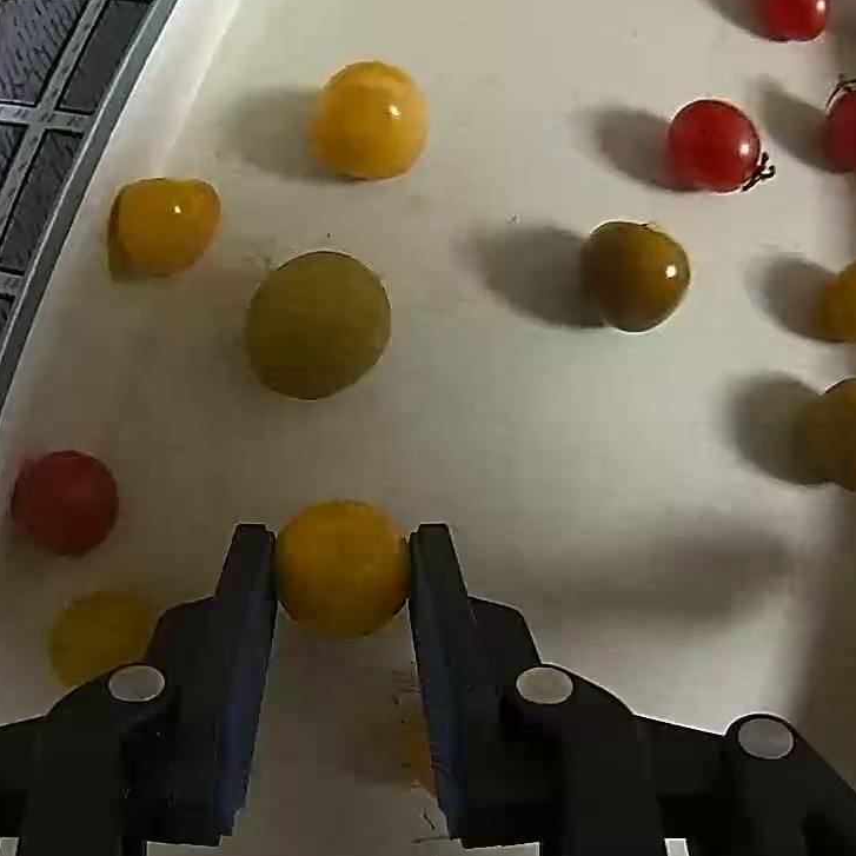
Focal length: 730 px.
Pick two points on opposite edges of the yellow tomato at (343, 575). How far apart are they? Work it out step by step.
Real size ≈ 2.3 cm
Endpoints: (343, 499), (343, 638)
Size in pixels = 638 − 499 = 139 px
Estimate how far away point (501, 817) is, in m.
0.065
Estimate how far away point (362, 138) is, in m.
0.139
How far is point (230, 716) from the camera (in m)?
0.077
